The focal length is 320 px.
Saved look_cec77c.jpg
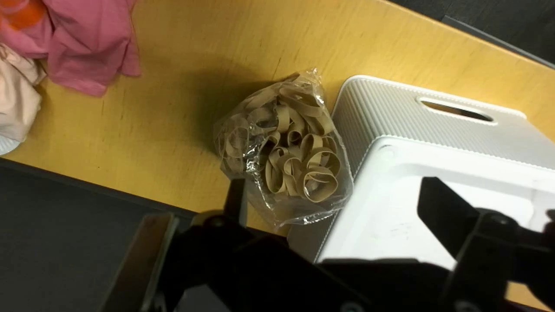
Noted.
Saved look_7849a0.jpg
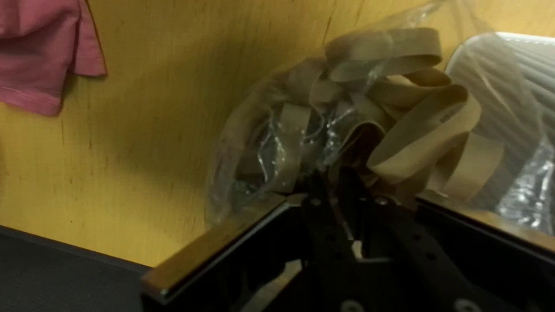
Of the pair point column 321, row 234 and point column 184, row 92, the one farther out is point column 184, row 92.
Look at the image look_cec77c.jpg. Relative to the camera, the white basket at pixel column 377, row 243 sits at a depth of 41.6 cm.
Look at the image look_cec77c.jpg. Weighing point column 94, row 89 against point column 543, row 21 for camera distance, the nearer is point column 94, row 89.
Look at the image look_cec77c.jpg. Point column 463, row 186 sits 36.6 cm from the camera.
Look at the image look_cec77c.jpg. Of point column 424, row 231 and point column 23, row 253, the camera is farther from point column 23, row 253.
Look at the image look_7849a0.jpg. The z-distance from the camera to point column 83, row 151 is 34.4 cm.
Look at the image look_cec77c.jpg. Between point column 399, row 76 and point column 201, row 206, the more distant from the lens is point column 201, row 206.
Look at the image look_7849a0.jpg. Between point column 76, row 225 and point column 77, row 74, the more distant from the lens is point column 76, row 225.
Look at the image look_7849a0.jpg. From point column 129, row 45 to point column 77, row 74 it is 6.6 cm.
